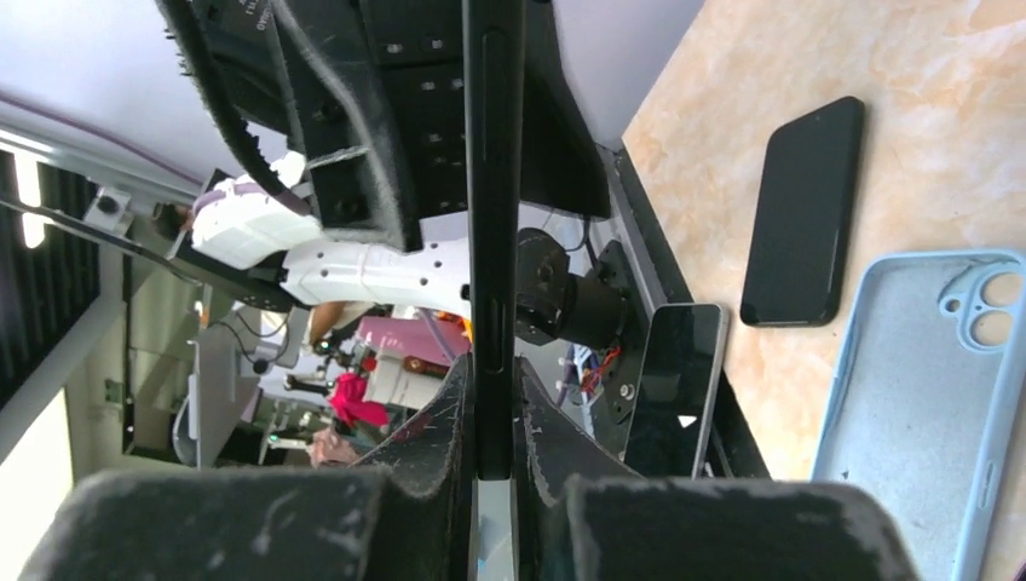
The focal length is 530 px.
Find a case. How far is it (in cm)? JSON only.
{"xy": [928, 381], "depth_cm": 24.1}
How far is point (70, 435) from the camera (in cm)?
432.6
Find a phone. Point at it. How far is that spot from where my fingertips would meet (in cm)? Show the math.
Where the fingertips would meet: pixel (499, 366), depth ≈ 14.9 cm
Phone: pixel (813, 150), depth ≈ 33.6 cm
Ahead = object depth - fingertip depth = 33.6 - 14.9 = 18.7 cm
Right of the fingertips ≈ 19.9 cm
Down from the fingertips ≈ -11.3 cm
Distance = √(ahead² + right² + down²) = √(18.7² + 19.9² + (-11.3)²) = 29.6 cm
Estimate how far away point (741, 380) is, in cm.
35.0
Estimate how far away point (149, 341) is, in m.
4.699
